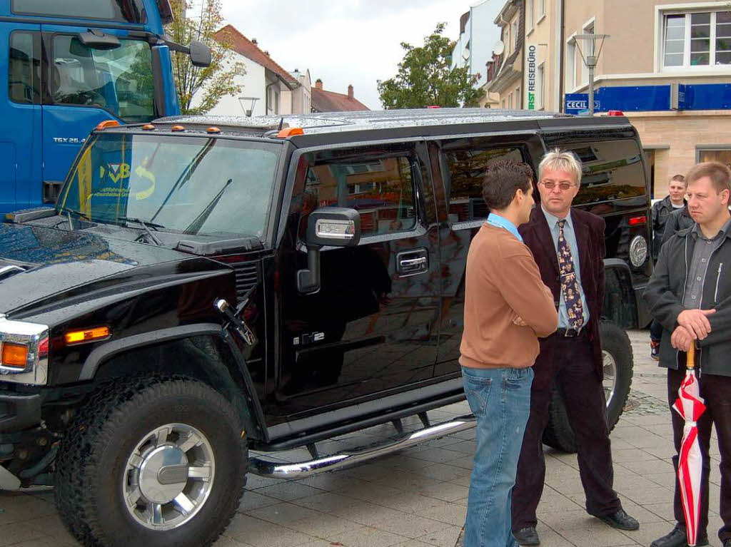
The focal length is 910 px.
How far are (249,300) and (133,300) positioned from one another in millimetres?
637

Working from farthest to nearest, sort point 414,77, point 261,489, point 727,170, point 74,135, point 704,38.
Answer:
point 414,77, point 704,38, point 74,135, point 261,489, point 727,170

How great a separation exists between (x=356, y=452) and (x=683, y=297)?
6.05ft

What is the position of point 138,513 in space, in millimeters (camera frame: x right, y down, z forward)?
(-997, 1058, 3988)

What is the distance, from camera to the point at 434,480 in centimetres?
568

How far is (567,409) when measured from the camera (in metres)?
4.88

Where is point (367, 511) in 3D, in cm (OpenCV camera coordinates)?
(1, 134, 509)

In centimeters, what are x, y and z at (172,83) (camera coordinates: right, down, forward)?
(-223, -220, 1048)

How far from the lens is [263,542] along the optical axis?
4.59 metres

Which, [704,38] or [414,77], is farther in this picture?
[414,77]

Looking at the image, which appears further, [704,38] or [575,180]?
[704,38]

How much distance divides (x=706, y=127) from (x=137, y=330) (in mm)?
24964

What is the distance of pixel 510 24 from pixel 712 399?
4471 centimetres

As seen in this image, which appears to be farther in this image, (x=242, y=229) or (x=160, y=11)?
(x=160, y=11)

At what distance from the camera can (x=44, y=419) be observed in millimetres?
3984

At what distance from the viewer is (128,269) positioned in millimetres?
4078

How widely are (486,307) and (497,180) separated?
551 mm

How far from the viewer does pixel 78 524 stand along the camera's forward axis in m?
3.77

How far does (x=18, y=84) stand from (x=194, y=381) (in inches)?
254

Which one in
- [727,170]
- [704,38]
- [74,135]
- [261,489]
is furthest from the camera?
[704,38]

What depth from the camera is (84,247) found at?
4.46 metres

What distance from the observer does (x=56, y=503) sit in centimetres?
384

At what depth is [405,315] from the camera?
5.05 meters
